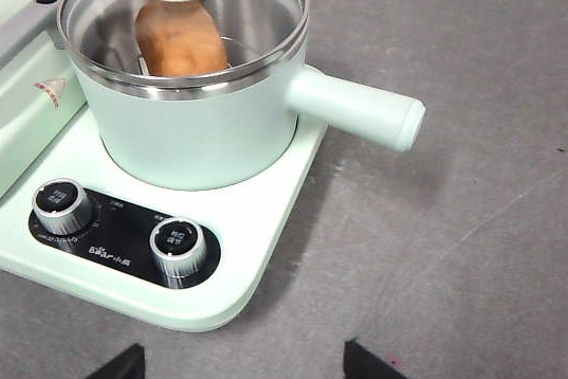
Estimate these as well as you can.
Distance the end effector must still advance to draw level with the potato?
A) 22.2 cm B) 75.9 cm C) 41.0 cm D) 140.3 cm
A

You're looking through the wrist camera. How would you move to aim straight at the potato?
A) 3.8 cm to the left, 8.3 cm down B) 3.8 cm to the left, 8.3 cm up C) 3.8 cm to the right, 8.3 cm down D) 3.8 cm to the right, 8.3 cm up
B

